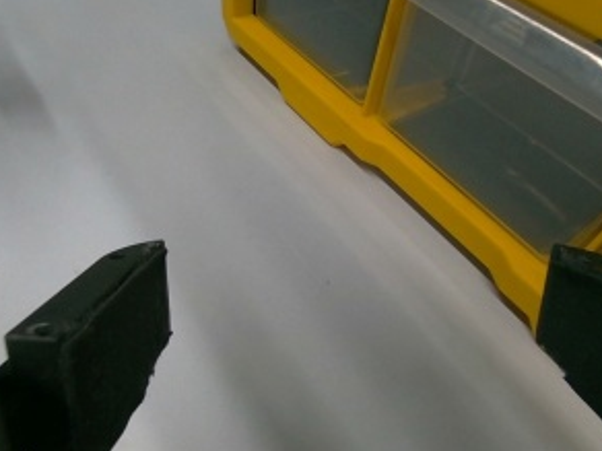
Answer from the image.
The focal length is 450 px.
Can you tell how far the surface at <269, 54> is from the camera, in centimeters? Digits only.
27.2

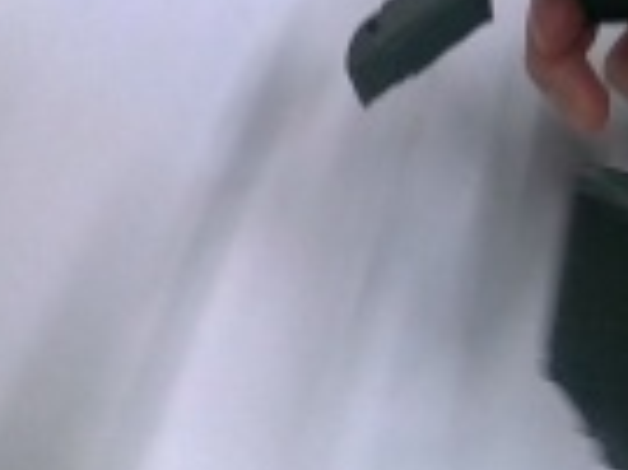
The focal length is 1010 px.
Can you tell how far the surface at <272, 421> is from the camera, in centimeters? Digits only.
25.3

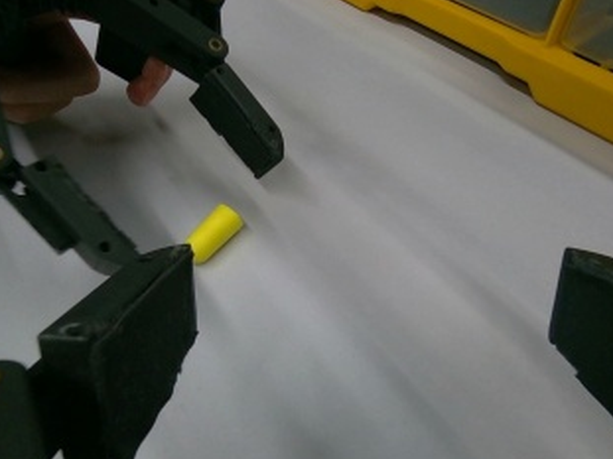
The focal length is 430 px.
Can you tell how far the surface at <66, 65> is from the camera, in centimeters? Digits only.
18.7

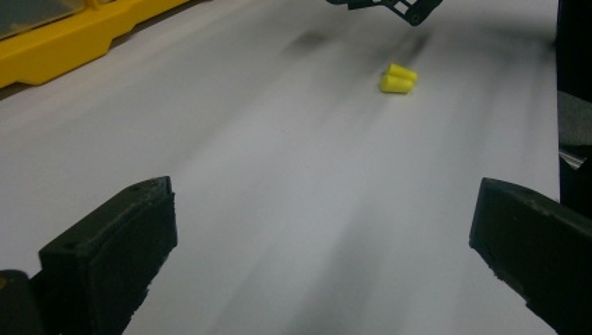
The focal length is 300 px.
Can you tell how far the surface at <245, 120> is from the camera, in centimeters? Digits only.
19.3

